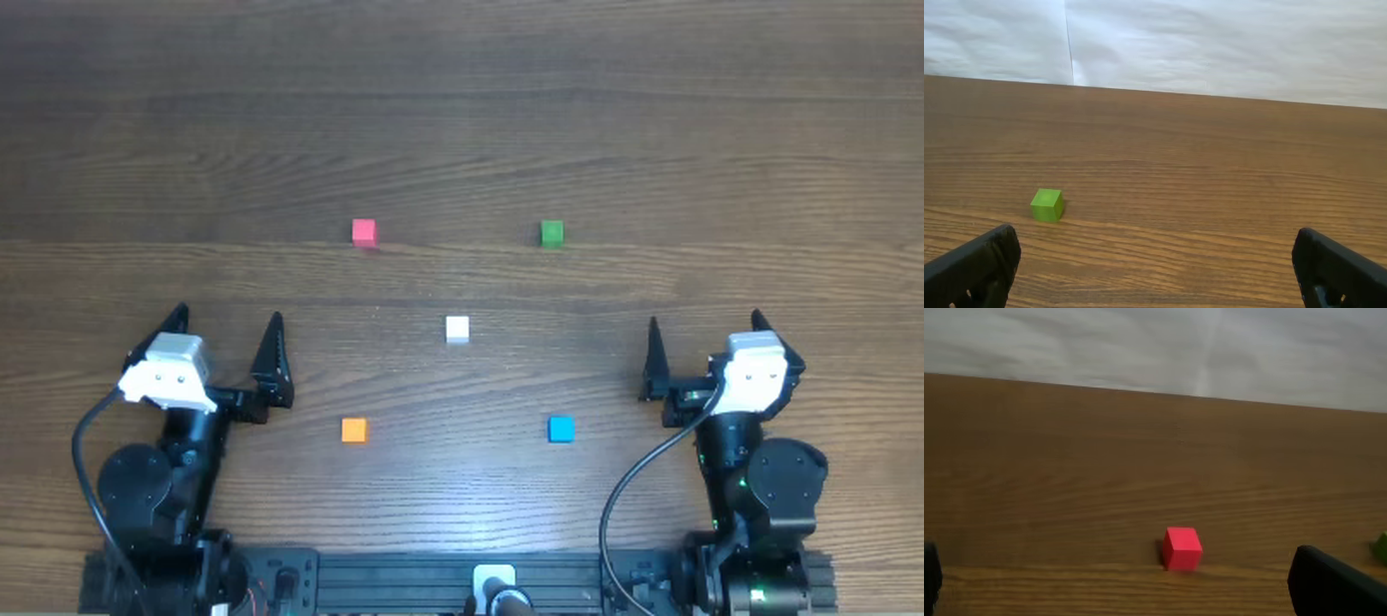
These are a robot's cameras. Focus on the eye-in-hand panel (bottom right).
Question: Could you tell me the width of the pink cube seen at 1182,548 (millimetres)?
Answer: roughly 35 mm

